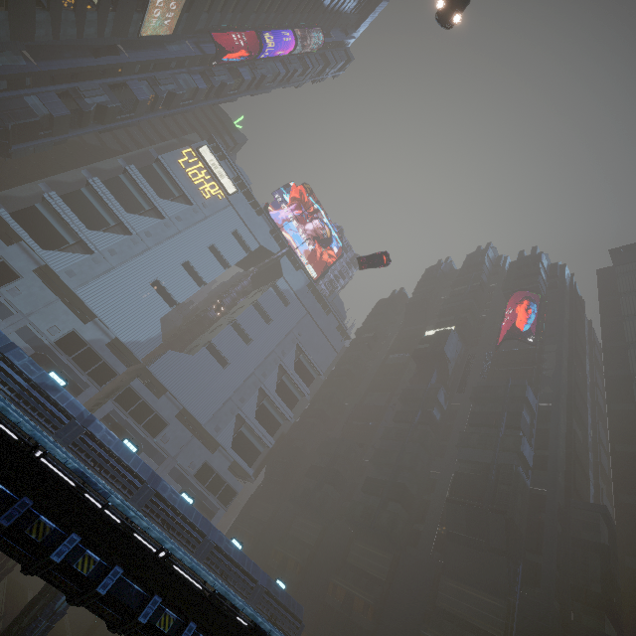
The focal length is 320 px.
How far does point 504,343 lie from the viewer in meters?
55.5

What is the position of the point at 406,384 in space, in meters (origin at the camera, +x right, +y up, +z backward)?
(17.25, -12.82, -61.69)

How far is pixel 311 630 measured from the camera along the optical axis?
3512 centimetres

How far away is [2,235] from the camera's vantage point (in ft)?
131

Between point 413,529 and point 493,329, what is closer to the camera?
point 413,529

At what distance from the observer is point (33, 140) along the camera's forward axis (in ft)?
134

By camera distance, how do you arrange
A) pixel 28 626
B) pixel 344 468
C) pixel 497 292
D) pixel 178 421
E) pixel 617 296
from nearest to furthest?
pixel 28 626 → pixel 178 421 → pixel 344 468 → pixel 617 296 → pixel 497 292

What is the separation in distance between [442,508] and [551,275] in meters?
49.6

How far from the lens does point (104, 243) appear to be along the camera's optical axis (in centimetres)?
4472

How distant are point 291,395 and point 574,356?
4858 cm

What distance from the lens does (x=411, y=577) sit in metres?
34.1

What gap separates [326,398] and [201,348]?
28.5 m

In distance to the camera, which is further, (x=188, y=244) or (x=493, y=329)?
(x=493, y=329)

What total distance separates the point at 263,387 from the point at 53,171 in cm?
5180

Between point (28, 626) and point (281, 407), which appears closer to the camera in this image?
point (28, 626)

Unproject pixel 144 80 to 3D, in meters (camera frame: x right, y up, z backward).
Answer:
(-26.33, 35.98, -48.28)

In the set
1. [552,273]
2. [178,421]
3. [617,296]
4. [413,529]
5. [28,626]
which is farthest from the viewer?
[552,273]

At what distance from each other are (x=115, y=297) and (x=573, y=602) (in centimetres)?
6040

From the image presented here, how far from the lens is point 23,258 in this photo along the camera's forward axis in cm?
3853

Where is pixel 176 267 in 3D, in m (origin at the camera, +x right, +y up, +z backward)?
(-22.63, 8.02, -50.81)

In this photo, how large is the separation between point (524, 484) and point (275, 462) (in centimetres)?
3978

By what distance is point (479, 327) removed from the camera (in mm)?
63062

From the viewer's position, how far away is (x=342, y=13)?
77.4 meters
